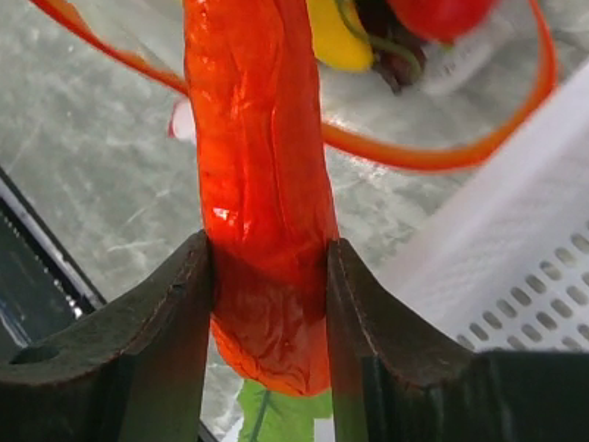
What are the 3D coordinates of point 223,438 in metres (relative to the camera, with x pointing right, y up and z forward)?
(-0.012, -0.036, 0.099)

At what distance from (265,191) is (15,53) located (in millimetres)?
358

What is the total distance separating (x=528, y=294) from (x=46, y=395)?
27.5cm

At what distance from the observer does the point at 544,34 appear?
258mm

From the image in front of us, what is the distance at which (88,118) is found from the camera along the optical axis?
387 millimetres

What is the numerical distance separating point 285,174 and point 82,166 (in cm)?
30.8

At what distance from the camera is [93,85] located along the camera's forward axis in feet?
1.243

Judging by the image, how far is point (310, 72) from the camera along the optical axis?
0.125m

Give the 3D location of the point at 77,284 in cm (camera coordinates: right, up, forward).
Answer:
(-15.9, -4.6, 42.5)

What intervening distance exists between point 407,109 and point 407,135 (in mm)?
13

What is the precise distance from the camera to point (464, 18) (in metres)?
0.198

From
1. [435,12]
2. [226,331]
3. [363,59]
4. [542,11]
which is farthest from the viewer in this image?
[542,11]

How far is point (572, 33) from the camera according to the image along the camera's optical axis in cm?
25.3

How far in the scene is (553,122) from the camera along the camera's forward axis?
0.554 feet

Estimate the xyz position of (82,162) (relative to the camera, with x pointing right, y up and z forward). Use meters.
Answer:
(-0.147, 0.041, 0.397)

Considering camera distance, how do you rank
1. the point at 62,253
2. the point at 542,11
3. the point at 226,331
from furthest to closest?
the point at 62,253, the point at 542,11, the point at 226,331

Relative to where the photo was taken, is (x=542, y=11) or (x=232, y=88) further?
(x=542, y=11)

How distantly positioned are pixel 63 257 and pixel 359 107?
252mm

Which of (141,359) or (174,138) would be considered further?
(174,138)

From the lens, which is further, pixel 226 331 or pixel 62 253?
pixel 62 253

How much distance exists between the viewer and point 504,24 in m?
0.264

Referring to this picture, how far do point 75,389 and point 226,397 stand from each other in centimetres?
6.3

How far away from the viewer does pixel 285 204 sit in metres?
0.130
